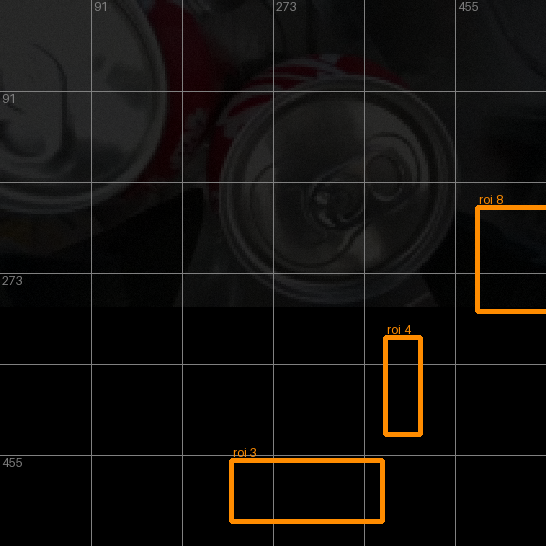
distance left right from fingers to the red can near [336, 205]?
right: 0.4 cm
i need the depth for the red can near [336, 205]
about 6.3 cm
